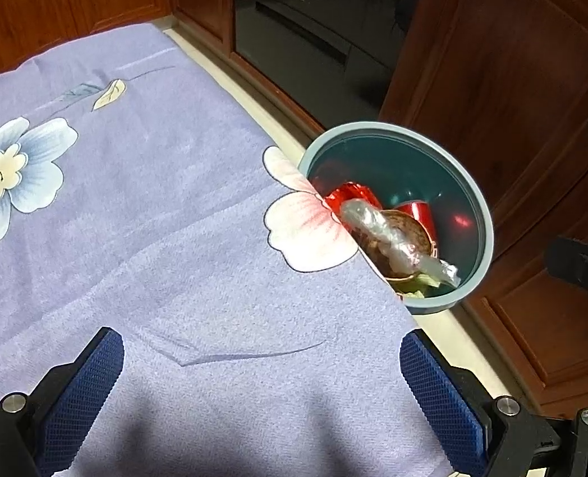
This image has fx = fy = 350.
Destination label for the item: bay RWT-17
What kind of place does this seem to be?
An indoor room with wooden cabinetry
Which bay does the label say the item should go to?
The label says it should go to bay RWT-17.
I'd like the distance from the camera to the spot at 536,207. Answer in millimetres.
457 mm
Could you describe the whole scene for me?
A bluish-purple cloth with large flowers is spread over a broad flat surface, with two blue-padded gripper fingers reaching in above it. Beside it on the pale floor stands a round bin holding red wrappers, clear crumpled plastic and other rubbish. Reddish-brown wooden cabinetry lines the background.
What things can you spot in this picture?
I can see a floral fabric cover, a round bin with rubbish in it, wooden cabinet panels, dark glossy panels and parts of a gripper.
